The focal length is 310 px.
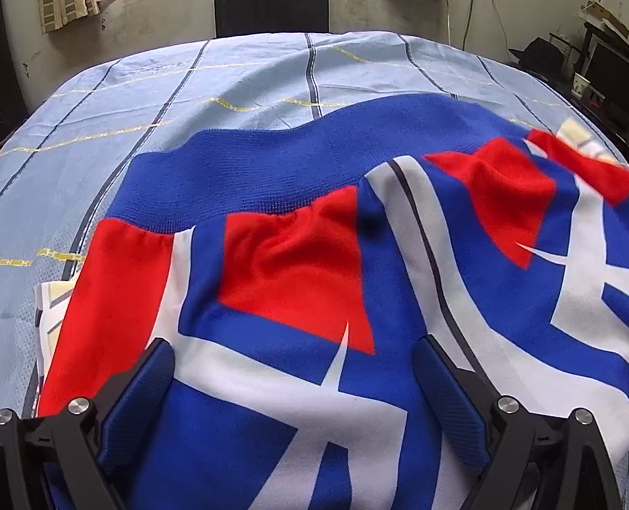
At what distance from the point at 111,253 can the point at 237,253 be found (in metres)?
0.060

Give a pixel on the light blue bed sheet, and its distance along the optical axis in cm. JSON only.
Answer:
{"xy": [173, 116], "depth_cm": 25.2}

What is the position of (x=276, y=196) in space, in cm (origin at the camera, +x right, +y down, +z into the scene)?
(-1.7, -2.6, 13.5)

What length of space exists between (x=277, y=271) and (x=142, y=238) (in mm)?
66

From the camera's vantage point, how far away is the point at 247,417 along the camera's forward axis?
8.8cm

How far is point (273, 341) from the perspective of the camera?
10.8 centimetres

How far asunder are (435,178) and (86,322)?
160mm

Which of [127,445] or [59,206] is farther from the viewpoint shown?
[59,206]

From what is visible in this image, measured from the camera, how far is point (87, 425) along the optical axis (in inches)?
2.15

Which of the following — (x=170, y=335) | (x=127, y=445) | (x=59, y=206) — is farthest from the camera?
(x=59, y=206)

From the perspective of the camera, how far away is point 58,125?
260mm

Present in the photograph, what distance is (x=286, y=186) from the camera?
5.40 inches

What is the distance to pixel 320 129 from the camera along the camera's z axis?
0.516 ft

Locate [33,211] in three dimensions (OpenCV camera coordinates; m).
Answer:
(-0.226, -0.036, 0.171)

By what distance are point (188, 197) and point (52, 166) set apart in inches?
8.23

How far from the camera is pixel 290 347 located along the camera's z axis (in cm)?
10.6

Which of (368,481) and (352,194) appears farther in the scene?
(352,194)

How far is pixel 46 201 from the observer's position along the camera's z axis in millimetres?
179
